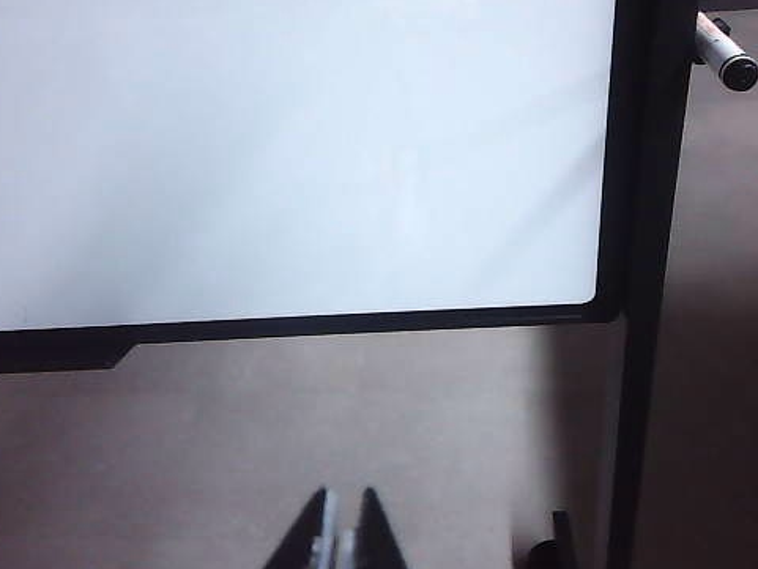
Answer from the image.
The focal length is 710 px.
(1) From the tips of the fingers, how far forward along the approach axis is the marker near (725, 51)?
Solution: roughly 0.280 meters
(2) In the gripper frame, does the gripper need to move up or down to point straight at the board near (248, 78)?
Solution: down
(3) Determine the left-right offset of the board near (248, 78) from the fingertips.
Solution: left by 0.087 meters
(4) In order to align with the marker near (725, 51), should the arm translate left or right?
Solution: right
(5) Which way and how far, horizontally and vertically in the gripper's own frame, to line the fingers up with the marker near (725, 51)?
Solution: right by 0.154 meters, down by 0.031 meters
